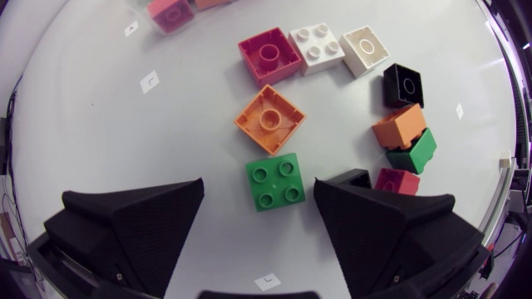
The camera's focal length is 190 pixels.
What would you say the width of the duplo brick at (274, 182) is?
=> 3.1 centimetres
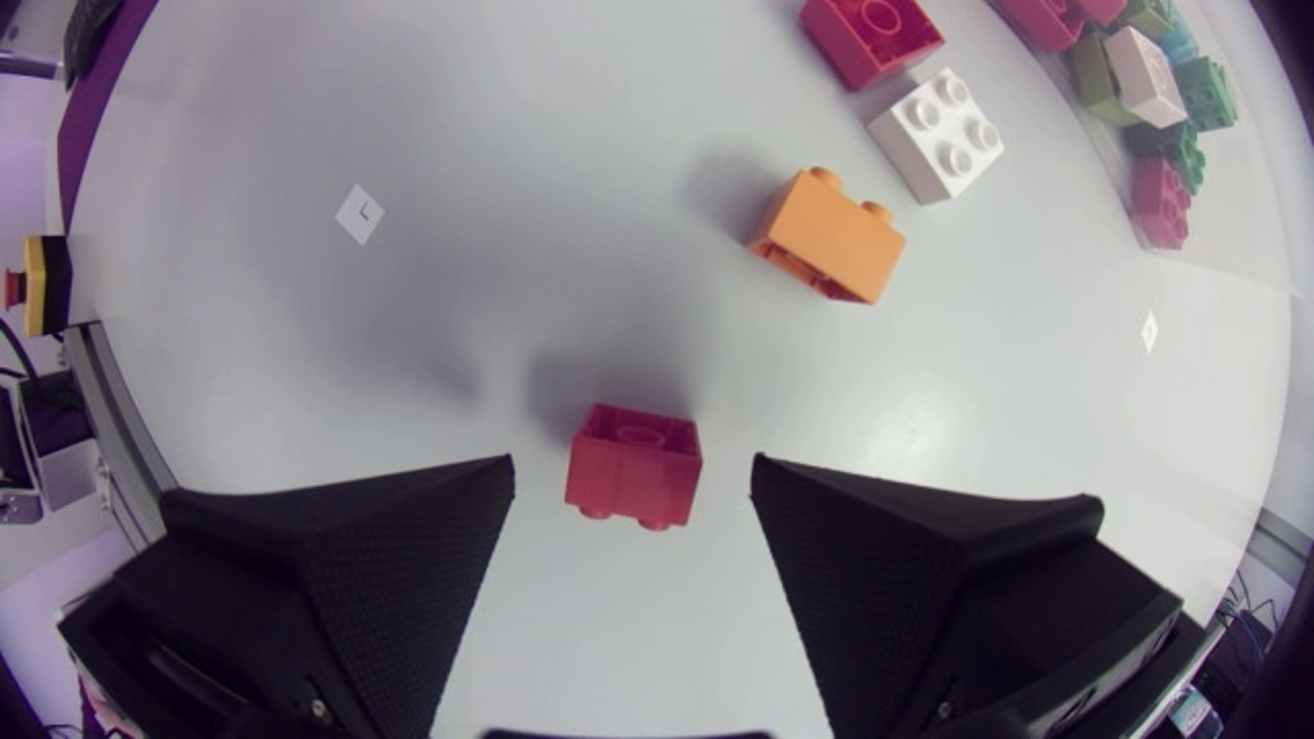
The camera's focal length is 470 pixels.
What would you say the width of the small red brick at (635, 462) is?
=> 3.1 centimetres
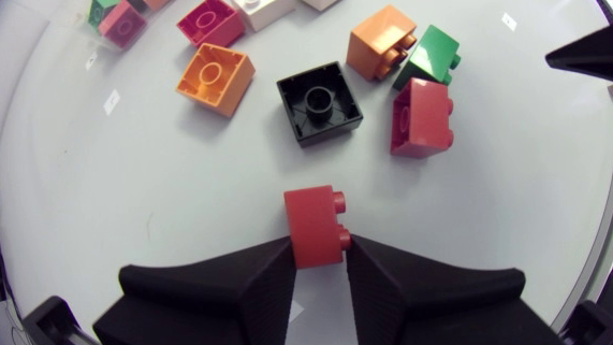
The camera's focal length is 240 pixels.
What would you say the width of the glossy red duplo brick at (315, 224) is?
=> 1.9 centimetres
